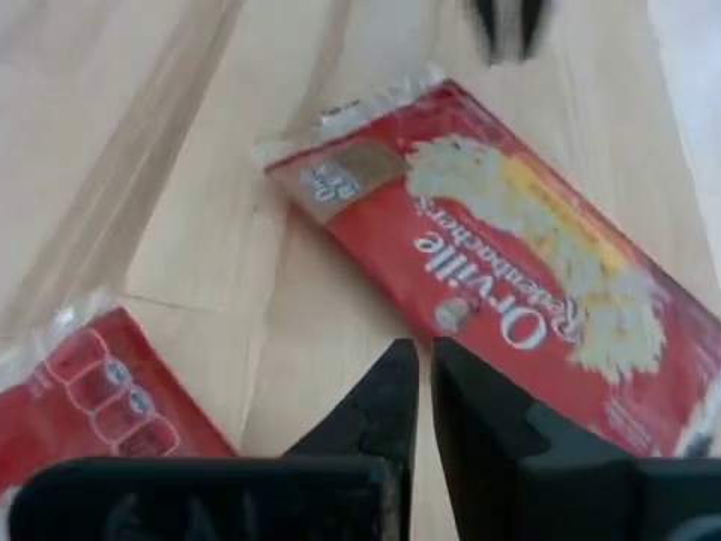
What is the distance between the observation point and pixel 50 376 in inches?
4.90

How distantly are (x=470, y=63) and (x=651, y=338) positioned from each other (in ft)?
0.516

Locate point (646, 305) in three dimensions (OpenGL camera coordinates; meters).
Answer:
(0.103, -0.013, -0.172)

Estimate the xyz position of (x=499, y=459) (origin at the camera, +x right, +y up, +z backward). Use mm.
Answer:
(18, -24, -62)

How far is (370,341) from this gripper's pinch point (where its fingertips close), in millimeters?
56

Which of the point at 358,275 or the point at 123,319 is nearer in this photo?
the point at 123,319

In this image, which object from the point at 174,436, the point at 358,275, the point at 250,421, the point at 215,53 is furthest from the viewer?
the point at 215,53

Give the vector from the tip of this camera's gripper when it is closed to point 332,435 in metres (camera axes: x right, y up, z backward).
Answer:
(-0.017, -0.002, 0.045)

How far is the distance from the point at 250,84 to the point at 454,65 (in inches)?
4.02

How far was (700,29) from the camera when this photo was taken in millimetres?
319

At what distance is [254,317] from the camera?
0.160 metres

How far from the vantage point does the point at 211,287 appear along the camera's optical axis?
162 millimetres

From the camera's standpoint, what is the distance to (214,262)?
16.6 cm

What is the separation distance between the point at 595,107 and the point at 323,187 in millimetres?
167

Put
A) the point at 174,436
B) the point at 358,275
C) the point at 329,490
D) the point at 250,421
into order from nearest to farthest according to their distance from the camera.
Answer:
the point at 329,490 < the point at 174,436 < the point at 250,421 < the point at 358,275

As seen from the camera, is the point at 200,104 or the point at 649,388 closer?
the point at 649,388

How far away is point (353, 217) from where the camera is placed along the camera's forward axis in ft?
0.552

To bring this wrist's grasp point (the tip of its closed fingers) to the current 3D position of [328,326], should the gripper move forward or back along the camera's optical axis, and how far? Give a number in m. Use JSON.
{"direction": "forward", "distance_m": 0.055}

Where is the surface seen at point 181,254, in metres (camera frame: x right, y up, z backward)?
(-0.060, 0.005, -0.165)

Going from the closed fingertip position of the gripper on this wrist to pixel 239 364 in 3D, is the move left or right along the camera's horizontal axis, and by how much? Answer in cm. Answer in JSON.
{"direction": "left", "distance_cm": 5.1}

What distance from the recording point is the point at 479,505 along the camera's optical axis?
0.234 ft

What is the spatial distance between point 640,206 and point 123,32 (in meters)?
0.241

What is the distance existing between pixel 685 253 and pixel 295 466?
0.237 m

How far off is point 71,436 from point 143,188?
0.089 metres

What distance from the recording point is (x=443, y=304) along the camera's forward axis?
6.21 inches

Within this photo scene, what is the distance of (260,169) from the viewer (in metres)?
0.188

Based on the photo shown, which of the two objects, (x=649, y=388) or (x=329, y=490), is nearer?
(x=329, y=490)
